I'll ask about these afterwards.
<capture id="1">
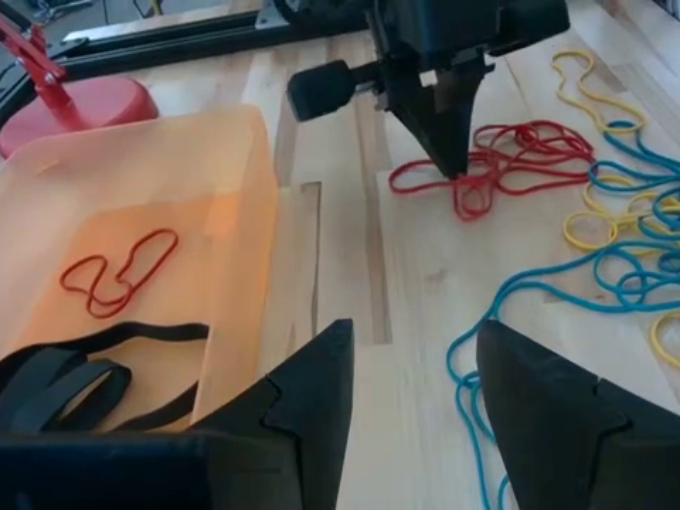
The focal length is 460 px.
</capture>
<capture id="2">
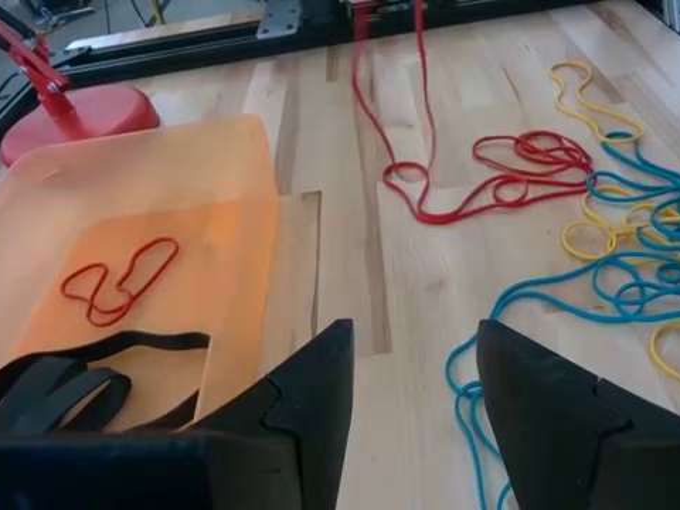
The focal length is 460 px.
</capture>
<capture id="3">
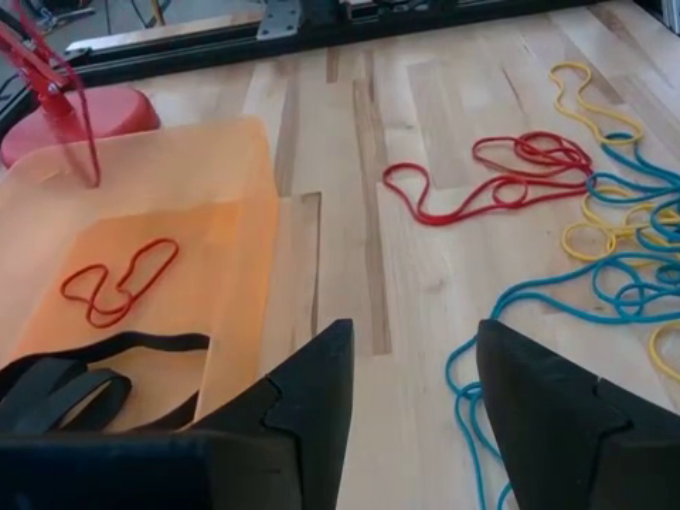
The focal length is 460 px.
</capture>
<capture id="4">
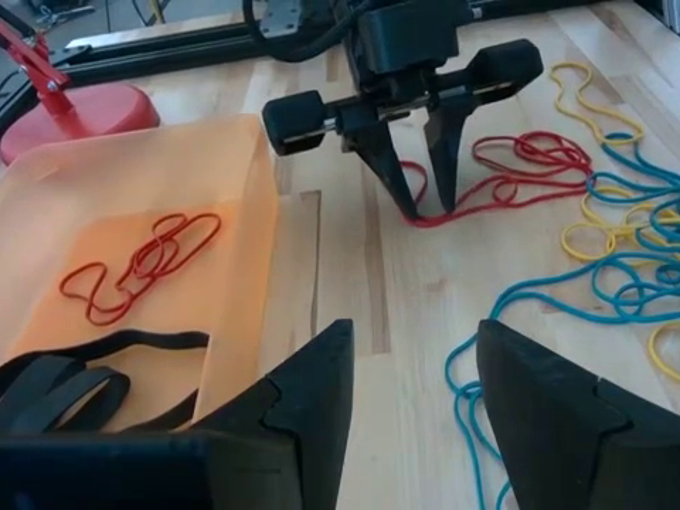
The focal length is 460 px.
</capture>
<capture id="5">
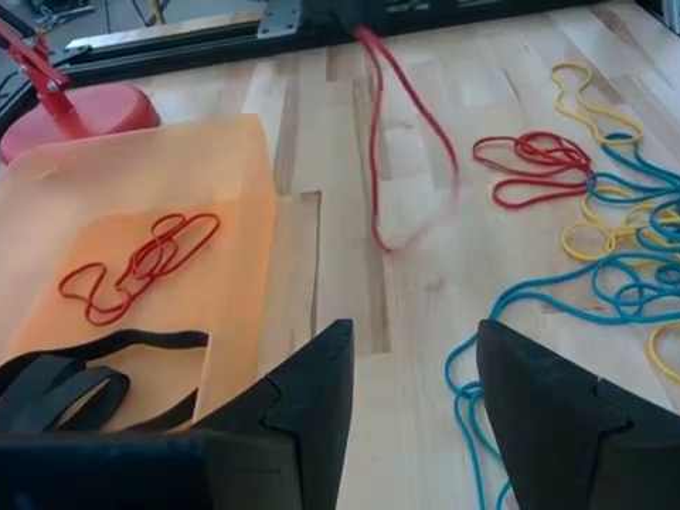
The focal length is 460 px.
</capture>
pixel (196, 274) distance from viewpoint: 32 centimetres
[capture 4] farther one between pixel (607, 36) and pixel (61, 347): pixel (607, 36)
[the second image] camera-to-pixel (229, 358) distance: 22 centimetres
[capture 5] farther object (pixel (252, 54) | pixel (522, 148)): pixel (252, 54)
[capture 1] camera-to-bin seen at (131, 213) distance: 38 centimetres
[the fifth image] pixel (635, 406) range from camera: 6 centimetres
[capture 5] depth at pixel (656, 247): 25 centimetres
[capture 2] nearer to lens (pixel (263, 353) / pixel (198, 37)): pixel (263, 353)
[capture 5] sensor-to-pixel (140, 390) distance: 27 centimetres
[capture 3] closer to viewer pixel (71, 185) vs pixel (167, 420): pixel (167, 420)
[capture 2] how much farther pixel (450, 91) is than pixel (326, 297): 14 centimetres
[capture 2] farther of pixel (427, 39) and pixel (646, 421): pixel (427, 39)
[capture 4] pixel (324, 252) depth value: 32 centimetres
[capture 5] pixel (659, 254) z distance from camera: 25 centimetres
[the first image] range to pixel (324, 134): 41 centimetres
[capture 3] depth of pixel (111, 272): 34 centimetres
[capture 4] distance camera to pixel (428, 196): 34 centimetres
